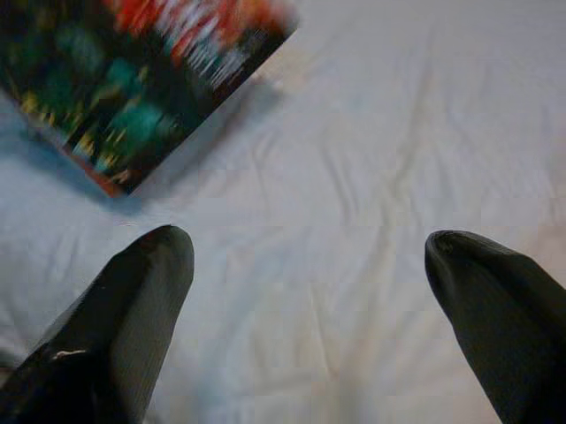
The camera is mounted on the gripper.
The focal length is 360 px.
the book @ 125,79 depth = 243 millimetres
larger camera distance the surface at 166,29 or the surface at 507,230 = The surface at 507,230
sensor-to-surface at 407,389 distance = 212 millimetres
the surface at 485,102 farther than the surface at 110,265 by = 331 millimetres
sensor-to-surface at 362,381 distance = 213 millimetres
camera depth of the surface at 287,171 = 295 millimetres
